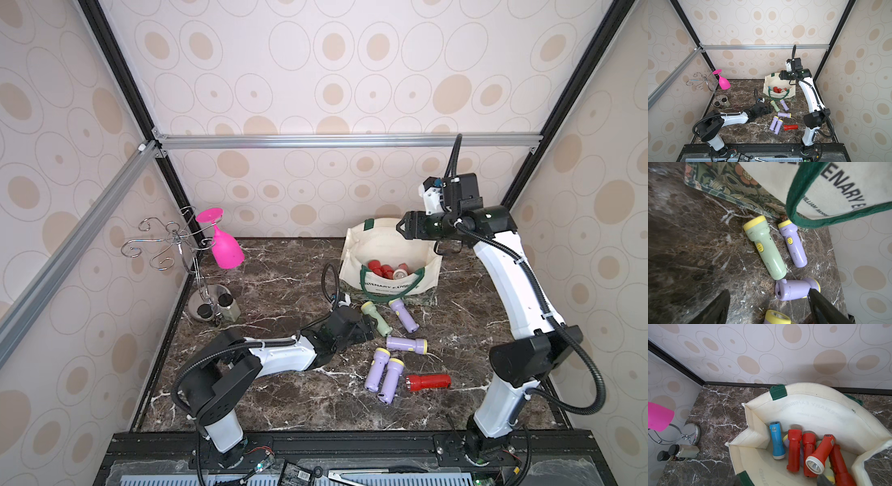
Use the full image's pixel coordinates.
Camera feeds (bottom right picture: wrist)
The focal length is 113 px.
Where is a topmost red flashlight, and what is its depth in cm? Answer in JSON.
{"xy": [820, 455], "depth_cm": 29.8}
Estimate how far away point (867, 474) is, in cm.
16.3
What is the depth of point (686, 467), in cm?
54.5
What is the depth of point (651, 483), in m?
0.591
